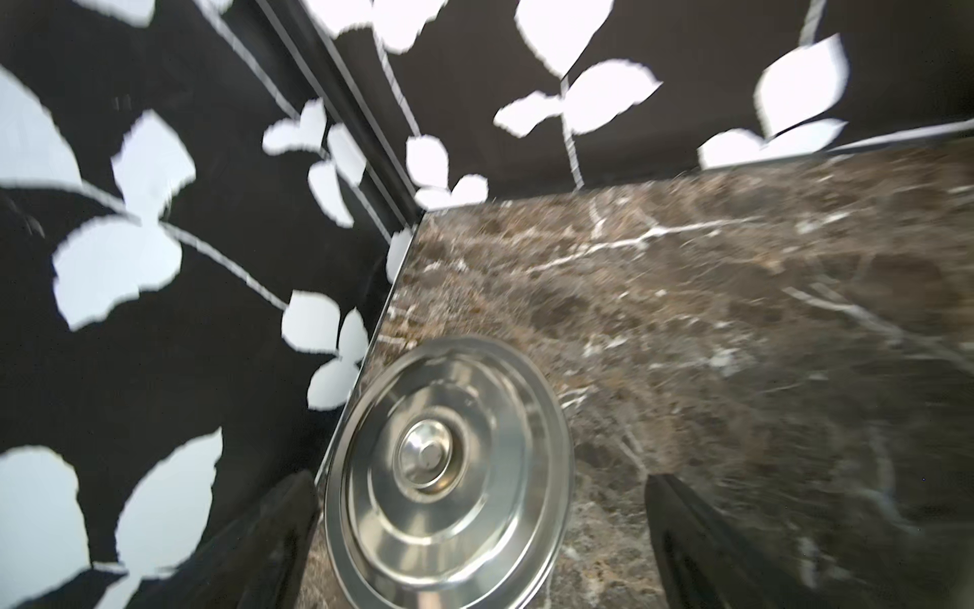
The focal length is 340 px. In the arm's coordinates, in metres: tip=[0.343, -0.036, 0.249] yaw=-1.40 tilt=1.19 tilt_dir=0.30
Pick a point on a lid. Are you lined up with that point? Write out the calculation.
Lid: pixel (475, 553)
Spot straight below the gripper: (570, 560)
Gap right in the picture ~ -0.078 m
Gap up in the picture ~ 0.005 m
Picture right, in the arm's axes = (cos(yaw), sin(yaw)) = (cos(-1.40), sin(-1.40)) = (0.170, -0.985)
Picture up, in the arm's axes = (-sin(yaw), cos(yaw)) = (0.985, 0.170)
Move = gap right * picture right + gap up * picture up = -0.078 * (0.170, -0.985) + 0.005 * (0.985, 0.170) = (-0.008, 0.078) m
New position = tip + move = (0.343, -0.036) + (-0.008, 0.078) = (0.335, 0.042) m
Distance to move = sqrt((-0.008)**2 + 0.078**2) = 0.078 m
Lined up (within 0.02 m)? 0.078 >= 0.02, so no
